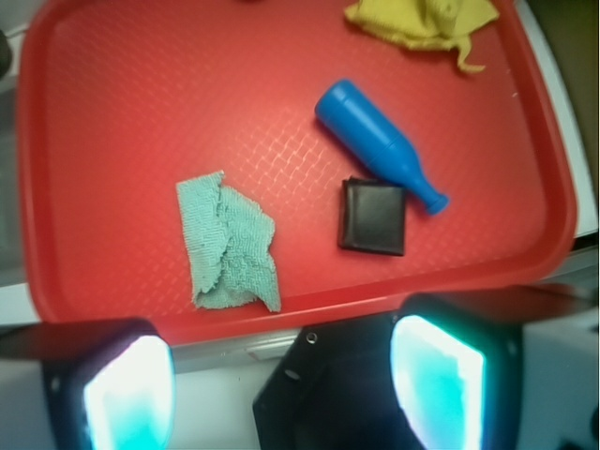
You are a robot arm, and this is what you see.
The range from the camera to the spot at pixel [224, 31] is 23.8 cm.
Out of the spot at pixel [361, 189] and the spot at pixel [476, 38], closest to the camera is the spot at pixel [361, 189].
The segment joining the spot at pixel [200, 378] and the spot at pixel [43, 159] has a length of 20.5 cm.
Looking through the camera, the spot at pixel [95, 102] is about 23.4 cm away.
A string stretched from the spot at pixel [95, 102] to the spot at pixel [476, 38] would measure 31.4 cm.
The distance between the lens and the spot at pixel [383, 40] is 23.7 cm.
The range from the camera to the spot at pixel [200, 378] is 22.0 cm.
